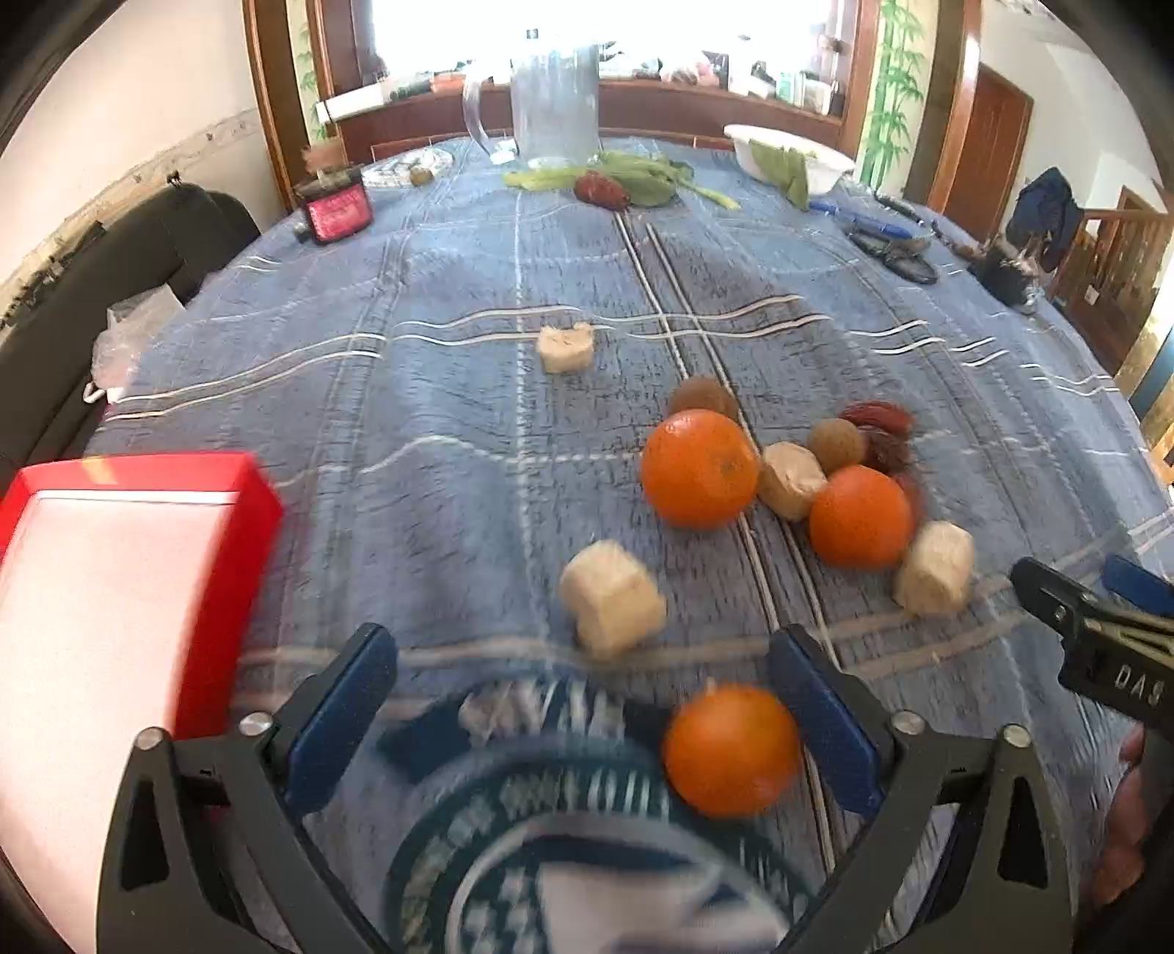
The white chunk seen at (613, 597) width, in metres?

Approximately 0.020 m.

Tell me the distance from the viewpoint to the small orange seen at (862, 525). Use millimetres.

I'd say 104 mm.

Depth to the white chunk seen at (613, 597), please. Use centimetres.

9.8 cm.

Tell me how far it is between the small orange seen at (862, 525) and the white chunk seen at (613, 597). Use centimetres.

It's about 7.0 cm.

